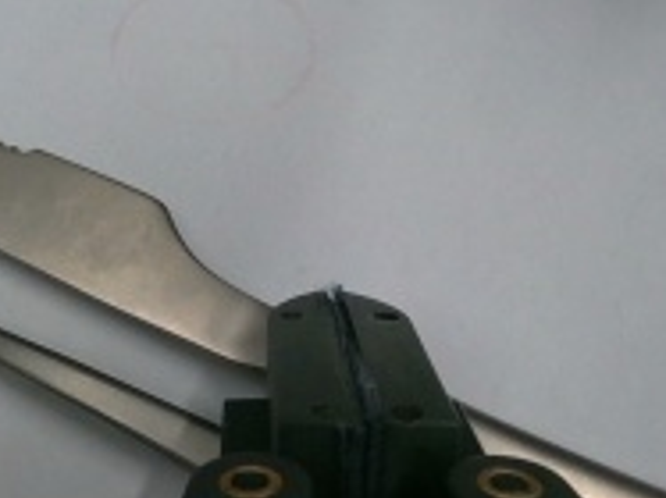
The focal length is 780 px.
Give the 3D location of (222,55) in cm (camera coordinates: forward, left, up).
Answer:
(15.4, 2.2, 3.8)

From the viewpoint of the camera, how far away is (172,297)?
0.399 ft

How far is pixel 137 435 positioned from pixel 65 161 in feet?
0.169

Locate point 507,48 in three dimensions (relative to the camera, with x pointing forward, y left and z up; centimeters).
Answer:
(16.0, -3.4, 3.9)

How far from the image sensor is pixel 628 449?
0.116 meters

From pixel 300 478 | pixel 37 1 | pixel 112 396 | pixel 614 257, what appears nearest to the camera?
pixel 300 478

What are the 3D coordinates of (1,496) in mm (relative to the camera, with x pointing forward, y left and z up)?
(105, 48, -35)

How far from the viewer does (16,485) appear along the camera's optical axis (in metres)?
0.106

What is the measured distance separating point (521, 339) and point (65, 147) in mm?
86

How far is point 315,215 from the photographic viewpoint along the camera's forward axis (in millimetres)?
135

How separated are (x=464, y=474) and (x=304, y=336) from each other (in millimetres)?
28

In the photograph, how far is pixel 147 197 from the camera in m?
0.132

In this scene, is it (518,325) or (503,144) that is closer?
(518,325)

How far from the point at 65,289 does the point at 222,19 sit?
68mm

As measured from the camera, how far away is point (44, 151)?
13.4 cm

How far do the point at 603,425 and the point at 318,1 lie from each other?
100mm

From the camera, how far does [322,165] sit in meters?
0.141

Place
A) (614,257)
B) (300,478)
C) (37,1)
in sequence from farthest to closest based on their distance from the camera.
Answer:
(37,1) > (614,257) > (300,478)

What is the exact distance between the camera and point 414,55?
0.157 meters

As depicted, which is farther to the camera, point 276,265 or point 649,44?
point 649,44

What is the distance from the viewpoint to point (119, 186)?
0.132 meters

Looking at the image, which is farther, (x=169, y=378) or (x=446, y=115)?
(x=446, y=115)
